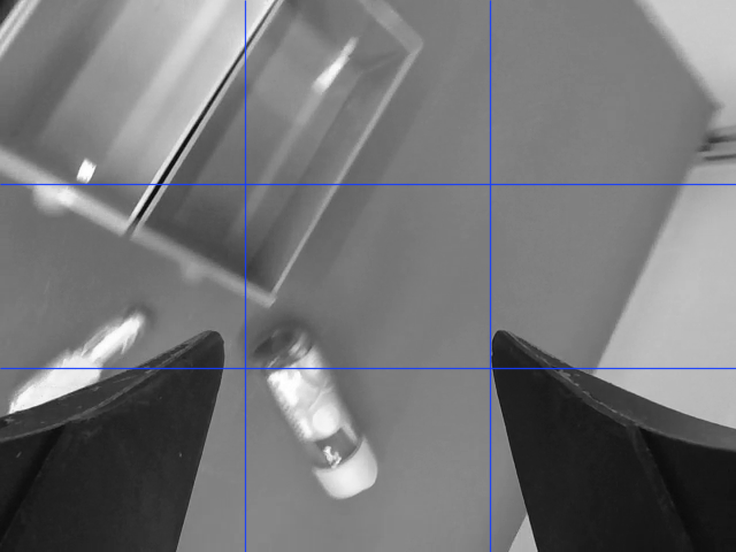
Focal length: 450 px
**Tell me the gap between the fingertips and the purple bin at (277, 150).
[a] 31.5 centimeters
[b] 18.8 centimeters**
[b]

